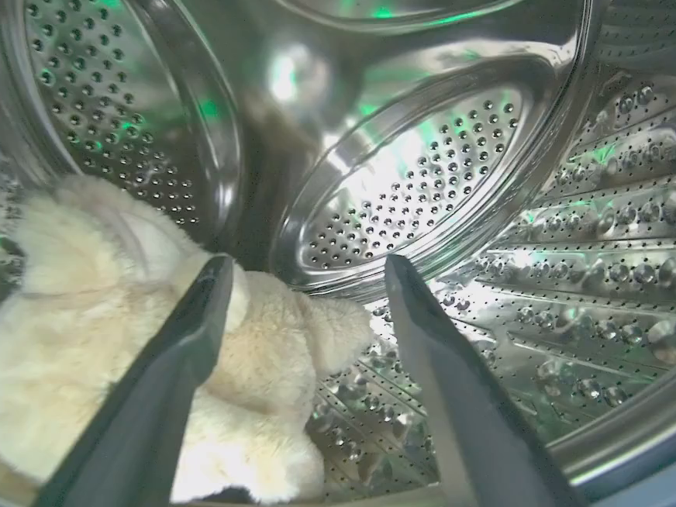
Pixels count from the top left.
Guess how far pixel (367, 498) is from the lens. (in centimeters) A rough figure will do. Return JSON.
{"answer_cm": 20}
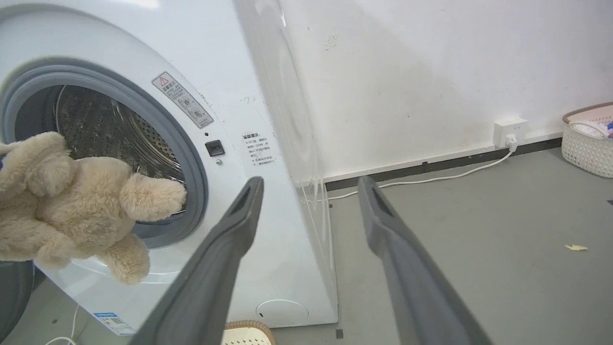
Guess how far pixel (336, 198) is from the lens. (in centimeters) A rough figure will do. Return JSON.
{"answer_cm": 93}
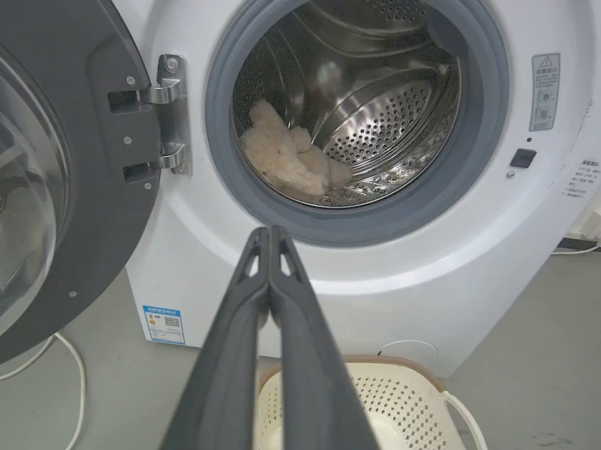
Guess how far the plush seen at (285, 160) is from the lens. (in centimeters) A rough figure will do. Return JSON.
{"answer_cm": 50}
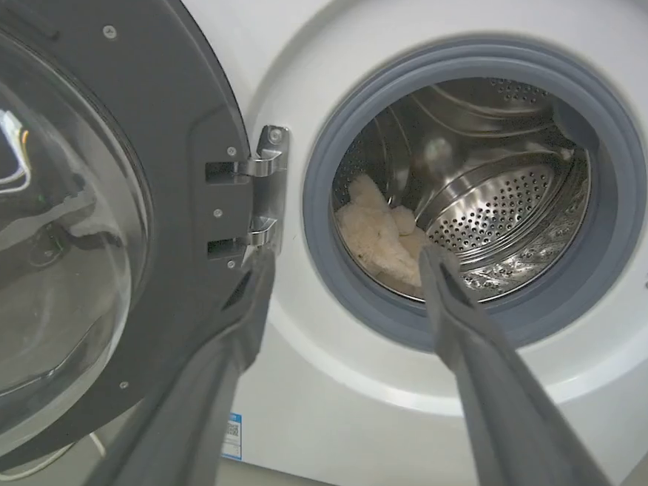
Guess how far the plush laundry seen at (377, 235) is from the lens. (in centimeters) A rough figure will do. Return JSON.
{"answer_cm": 52}
